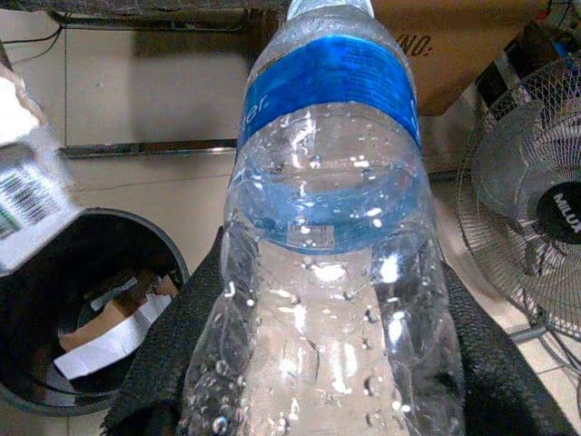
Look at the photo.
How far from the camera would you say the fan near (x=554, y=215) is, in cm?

I'd estimate 61.8 cm.

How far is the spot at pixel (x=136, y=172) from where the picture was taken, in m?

Roughly 0.818 m.

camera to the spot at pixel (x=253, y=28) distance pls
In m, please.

It's about 0.929 m away.

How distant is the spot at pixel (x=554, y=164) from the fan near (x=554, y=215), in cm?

Best guess: 8.6 cm.

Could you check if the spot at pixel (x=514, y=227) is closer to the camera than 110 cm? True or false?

true

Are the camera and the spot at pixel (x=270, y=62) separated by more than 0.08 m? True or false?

true

